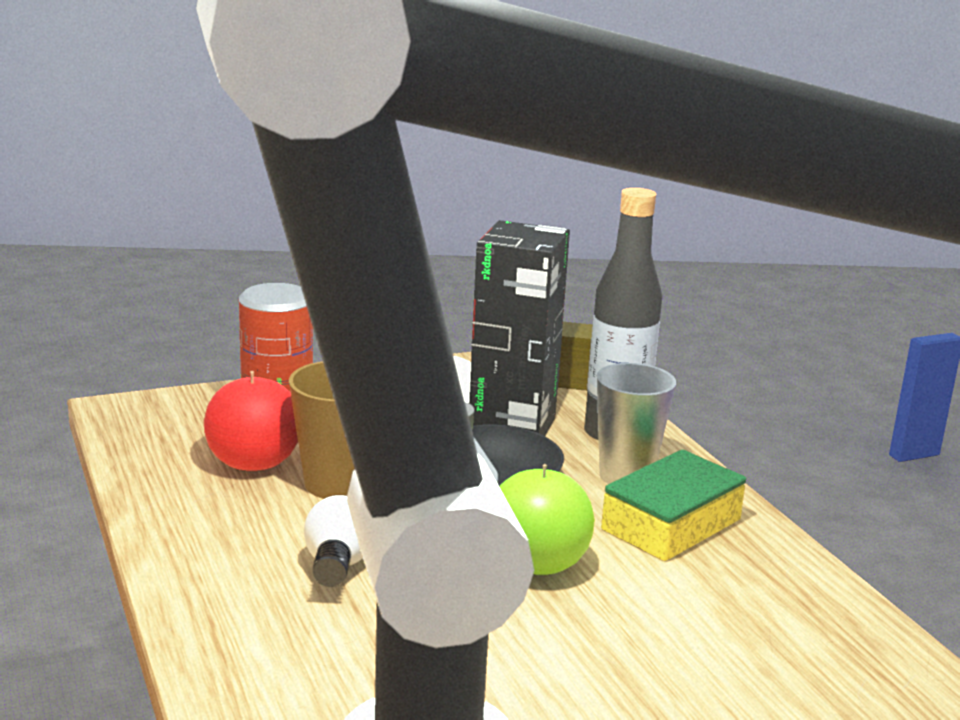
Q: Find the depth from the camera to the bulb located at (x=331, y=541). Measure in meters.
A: 0.955 metres
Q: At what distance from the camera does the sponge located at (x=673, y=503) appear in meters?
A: 1.027 metres
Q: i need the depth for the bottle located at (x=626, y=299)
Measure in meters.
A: 1.155 metres
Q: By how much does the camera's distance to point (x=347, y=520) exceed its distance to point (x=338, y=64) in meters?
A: 0.416 metres
